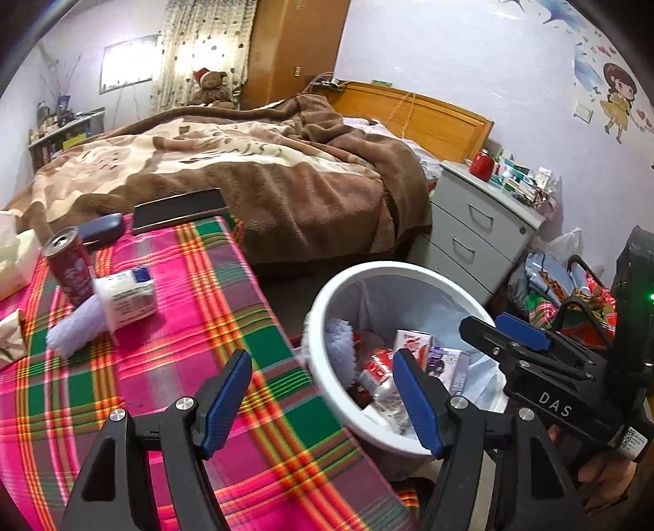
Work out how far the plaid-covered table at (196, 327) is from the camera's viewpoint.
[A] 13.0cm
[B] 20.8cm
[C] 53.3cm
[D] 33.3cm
B
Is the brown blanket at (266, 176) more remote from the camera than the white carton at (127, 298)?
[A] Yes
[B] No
A
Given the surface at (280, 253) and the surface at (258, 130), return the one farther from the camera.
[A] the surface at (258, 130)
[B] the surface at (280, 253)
A
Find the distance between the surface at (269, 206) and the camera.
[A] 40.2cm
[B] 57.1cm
B
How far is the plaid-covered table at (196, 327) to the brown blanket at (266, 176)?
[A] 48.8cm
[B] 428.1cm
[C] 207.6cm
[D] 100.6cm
A
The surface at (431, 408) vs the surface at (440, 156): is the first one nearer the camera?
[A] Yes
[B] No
A
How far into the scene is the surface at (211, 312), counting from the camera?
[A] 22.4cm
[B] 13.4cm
A
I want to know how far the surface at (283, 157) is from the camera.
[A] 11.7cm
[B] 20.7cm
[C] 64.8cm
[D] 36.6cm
C
